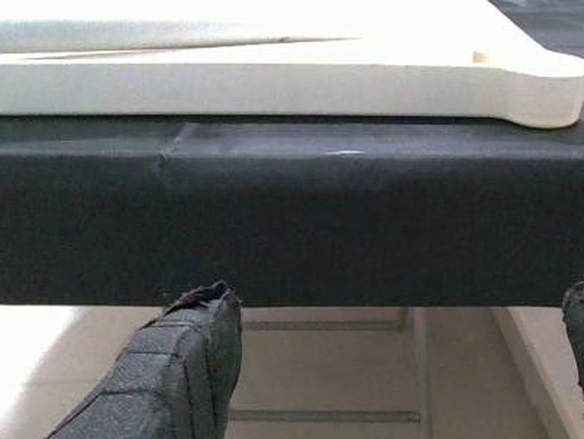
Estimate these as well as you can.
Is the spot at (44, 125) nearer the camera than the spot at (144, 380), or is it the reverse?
The spot at (144, 380), I think.
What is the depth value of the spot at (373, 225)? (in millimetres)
338 mm, roughly.
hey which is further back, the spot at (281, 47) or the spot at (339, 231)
I think the spot at (281, 47).
